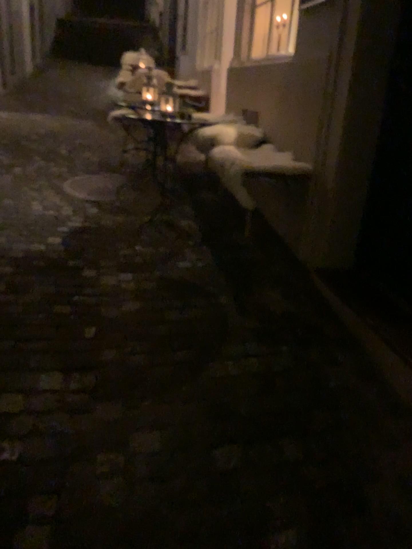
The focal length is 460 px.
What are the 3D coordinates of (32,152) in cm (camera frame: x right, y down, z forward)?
(-167, -112, 447)

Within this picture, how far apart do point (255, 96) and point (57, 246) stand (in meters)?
2.10

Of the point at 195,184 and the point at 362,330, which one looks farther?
the point at 195,184

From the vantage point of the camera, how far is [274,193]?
10.5 feet

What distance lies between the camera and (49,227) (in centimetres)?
311

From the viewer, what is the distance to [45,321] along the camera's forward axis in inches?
83.6

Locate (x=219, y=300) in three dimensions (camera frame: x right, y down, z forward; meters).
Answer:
(0.07, 0.16, 2.39)

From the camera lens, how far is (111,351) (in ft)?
6.53

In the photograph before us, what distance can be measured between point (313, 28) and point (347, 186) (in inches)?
36.4

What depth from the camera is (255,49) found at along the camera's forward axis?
4.41 metres

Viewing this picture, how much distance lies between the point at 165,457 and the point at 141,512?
0.21m

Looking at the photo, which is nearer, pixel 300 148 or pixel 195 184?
pixel 300 148

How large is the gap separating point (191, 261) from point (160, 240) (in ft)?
1.23

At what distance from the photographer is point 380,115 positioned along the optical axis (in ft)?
7.56

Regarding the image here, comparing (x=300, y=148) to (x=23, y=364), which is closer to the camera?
(x=23, y=364)

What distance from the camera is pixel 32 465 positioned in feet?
4.69

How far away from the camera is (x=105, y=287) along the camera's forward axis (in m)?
2.48

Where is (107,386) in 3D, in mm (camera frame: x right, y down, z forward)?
(-381, 457, 1795)

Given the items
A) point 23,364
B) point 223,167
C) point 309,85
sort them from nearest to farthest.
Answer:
point 23,364 → point 309,85 → point 223,167

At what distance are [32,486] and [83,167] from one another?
344 cm

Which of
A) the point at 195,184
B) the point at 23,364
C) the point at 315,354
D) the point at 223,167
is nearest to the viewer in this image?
the point at 23,364

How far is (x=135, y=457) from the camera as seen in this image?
1505 millimetres

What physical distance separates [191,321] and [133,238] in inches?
41.6
